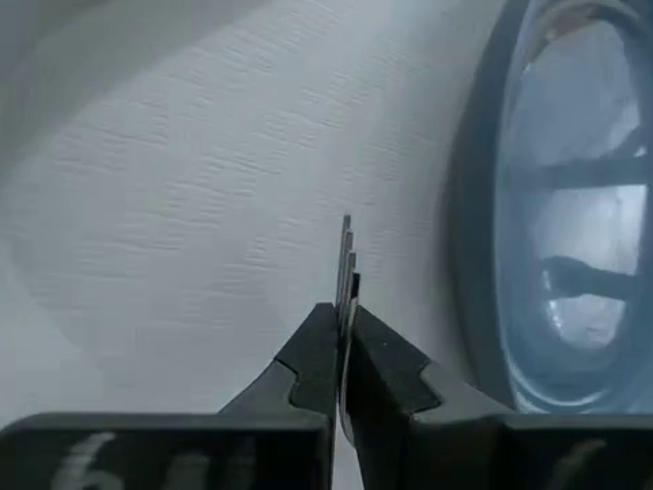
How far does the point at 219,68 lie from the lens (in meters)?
0.115

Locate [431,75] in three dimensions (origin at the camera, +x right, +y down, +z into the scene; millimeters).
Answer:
(38, -61, 160)

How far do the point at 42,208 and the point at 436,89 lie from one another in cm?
13.2

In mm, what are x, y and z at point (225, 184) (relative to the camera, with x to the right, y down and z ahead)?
(-28, -17, 119)

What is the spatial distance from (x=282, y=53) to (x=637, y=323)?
0.243 meters

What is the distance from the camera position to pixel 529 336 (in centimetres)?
20.0

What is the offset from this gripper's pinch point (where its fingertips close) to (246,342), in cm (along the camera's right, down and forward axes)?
(-2.7, 0.8, 1.7)

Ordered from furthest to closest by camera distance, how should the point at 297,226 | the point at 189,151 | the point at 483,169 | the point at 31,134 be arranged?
the point at 483,169
the point at 297,226
the point at 189,151
the point at 31,134

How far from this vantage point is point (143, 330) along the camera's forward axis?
0.358ft

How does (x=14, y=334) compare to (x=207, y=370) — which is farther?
(x=207, y=370)

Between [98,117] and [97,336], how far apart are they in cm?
5.2

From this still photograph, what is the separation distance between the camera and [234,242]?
122mm

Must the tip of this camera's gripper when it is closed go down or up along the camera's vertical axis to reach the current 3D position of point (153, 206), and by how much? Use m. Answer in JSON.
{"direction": "up", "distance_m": 0.030}

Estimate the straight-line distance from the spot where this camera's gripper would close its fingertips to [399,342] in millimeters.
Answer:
29

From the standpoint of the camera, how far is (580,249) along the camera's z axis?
0.714 feet

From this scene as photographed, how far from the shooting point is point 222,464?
0.035m

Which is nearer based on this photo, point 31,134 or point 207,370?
point 31,134

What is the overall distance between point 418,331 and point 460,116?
8.3 cm

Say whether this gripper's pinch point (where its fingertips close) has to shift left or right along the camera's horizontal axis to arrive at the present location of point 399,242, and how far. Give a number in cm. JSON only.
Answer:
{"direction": "right", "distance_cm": 2.2}

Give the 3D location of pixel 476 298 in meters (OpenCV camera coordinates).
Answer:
(0.056, 0.020, 0.167)

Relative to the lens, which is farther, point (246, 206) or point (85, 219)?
point (246, 206)

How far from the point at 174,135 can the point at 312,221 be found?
0.156 feet

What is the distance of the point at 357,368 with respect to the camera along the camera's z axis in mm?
85

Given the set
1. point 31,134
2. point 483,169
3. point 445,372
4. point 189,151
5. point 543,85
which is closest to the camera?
point 445,372

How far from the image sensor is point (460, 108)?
0.170m

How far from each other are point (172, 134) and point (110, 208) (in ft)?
0.079

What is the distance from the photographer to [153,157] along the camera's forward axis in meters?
0.107
